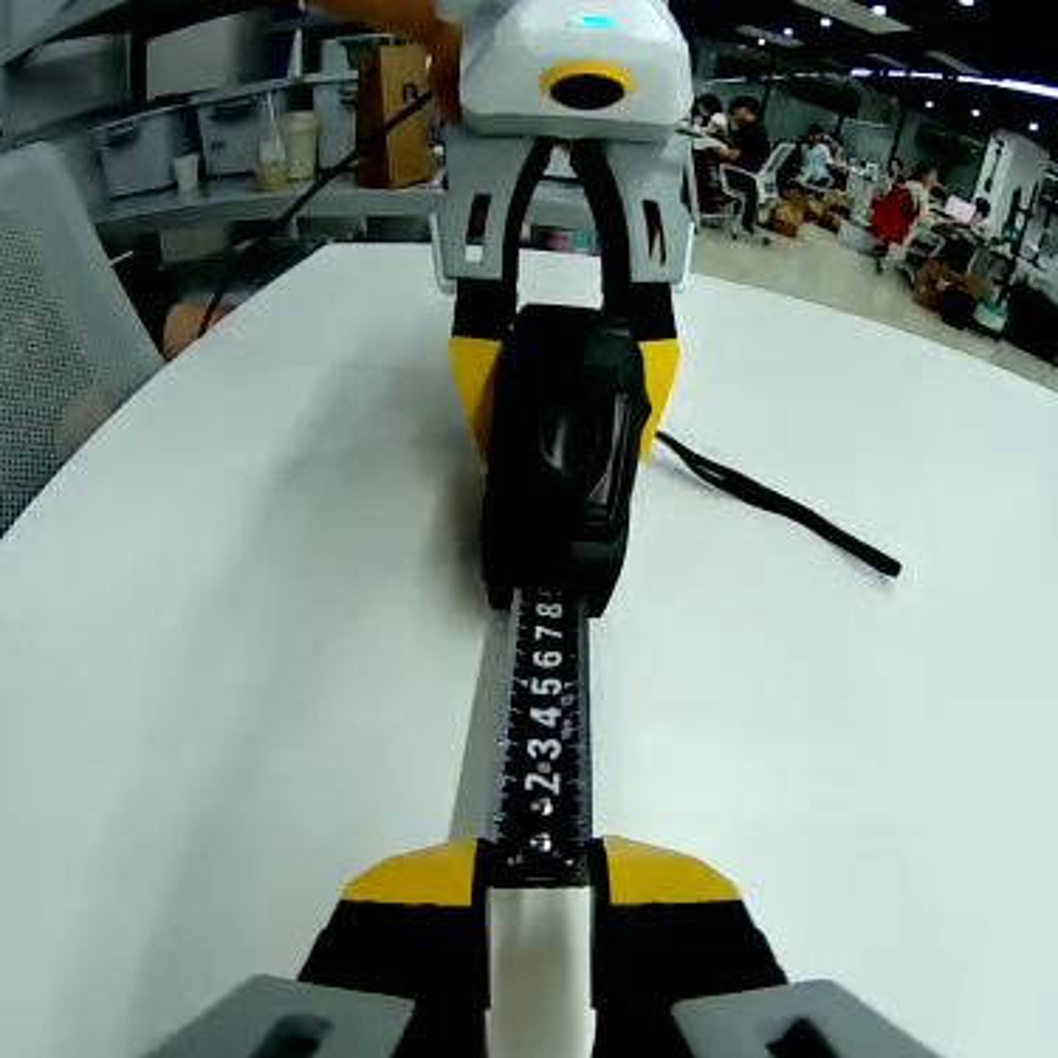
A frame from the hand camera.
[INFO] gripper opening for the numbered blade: 0.02m
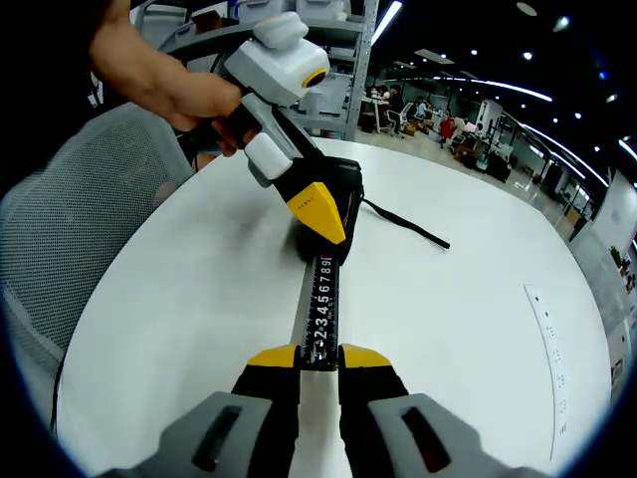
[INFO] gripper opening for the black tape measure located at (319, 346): 0.02m
